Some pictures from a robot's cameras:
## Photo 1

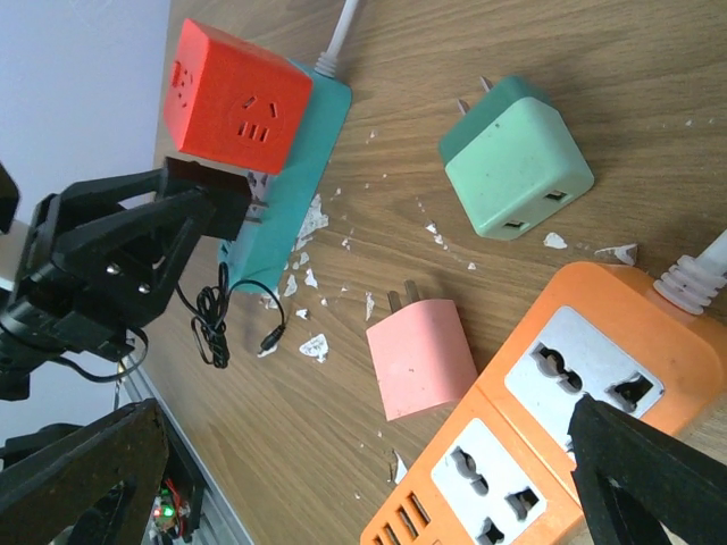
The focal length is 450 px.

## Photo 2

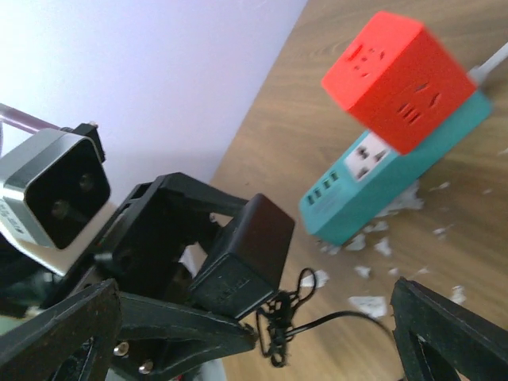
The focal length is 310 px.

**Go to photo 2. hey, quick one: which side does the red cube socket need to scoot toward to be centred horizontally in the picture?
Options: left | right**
left

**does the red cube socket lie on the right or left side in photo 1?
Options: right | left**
left

